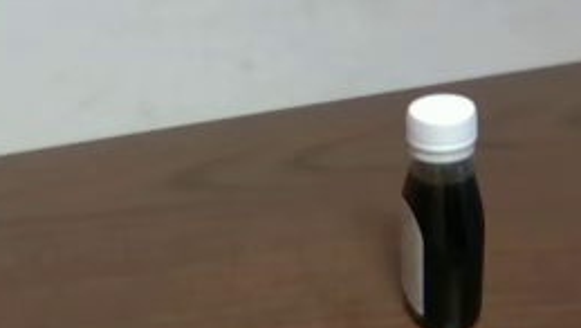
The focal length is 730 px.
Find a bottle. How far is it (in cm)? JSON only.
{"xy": [443, 228], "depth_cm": 32.9}
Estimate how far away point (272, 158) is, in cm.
54.5
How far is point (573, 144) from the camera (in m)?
0.497
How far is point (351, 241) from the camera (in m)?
0.438
